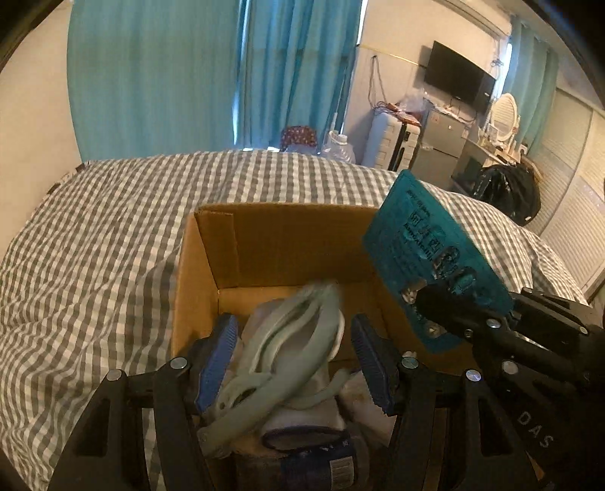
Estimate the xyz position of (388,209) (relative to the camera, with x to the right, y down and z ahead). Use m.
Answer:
(0.067, -0.034, 0.152)

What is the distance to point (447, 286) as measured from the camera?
0.11 meters

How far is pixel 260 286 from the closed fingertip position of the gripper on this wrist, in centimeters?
11.3

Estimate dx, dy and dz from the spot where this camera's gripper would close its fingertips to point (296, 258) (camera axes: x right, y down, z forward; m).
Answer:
(0.003, -0.035, 0.077)

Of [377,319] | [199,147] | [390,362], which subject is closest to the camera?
[390,362]

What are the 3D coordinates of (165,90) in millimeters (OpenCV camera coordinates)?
(-538, -707, 677)

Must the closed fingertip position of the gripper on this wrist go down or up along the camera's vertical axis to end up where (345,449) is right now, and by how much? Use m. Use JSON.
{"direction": "down", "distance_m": 0.088}

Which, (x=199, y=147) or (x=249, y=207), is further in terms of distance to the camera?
(x=199, y=147)

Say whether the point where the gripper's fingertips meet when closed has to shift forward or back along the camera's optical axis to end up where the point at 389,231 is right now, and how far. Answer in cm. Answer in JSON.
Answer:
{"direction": "forward", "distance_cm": 2.3}

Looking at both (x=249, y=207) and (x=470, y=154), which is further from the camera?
(x=470, y=154)

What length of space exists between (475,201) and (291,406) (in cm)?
53.1

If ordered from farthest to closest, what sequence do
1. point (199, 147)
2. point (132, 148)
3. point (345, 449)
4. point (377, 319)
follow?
point (199, 147) → point (132, 148) → point (377, 319) → point (345, 449)

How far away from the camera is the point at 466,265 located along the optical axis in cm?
10.1

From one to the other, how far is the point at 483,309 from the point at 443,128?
1.80 m

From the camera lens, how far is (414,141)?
51.81 inches

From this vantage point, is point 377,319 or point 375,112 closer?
point 377,319

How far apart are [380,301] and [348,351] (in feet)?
0.22

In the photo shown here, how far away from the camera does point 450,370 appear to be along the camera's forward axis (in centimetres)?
13.2

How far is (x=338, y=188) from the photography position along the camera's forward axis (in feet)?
1.11

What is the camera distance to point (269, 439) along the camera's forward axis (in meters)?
0.10

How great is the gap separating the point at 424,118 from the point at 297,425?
1.86 metres

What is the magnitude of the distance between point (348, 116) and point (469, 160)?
1.14 m

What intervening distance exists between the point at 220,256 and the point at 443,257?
0.551 ft

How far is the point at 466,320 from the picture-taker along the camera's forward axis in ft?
0.28

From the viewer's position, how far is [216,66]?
1027 mm

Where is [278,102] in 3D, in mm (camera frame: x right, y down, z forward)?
(-126, -1318, 1647)

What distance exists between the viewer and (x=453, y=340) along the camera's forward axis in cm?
10.7
